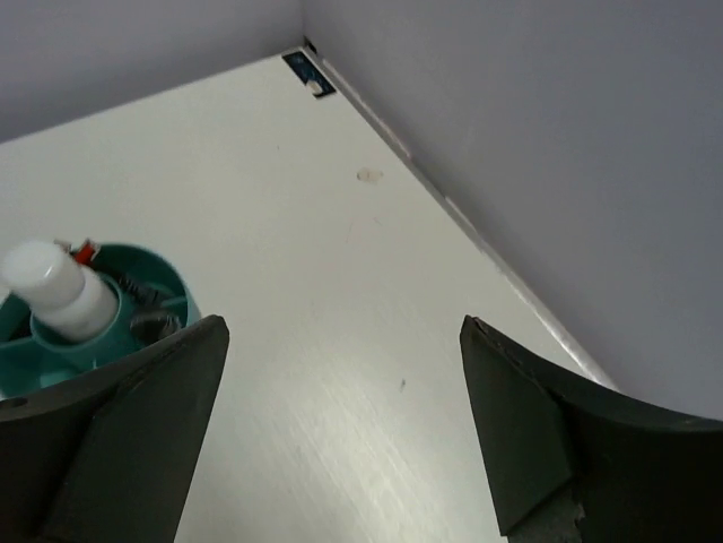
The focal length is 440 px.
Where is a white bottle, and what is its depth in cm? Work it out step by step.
Position in the image: (69, 299)
Edges: (9, 252), (106, 326)
Size in pixels = sqrt((106 - 9)**2 + (326 - 252)**2) = 122 px
Physical size ~ 7.6 cm
Distance = focal length * physical size / size in pixels = 440 * 7.6 / 122 = 27.4 cm
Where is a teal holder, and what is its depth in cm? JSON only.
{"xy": [38, 359], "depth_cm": 36.0}
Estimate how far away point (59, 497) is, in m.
0.069
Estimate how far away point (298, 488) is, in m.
0.381
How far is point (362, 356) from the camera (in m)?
0.443
